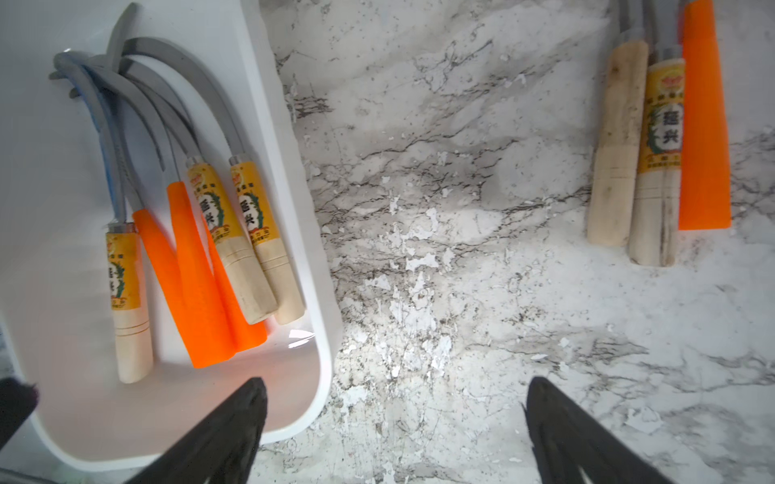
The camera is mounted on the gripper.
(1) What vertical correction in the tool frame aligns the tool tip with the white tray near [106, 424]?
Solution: Down by 5 inches
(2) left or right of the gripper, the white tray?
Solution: Left
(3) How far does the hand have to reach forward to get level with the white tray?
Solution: 3 inches
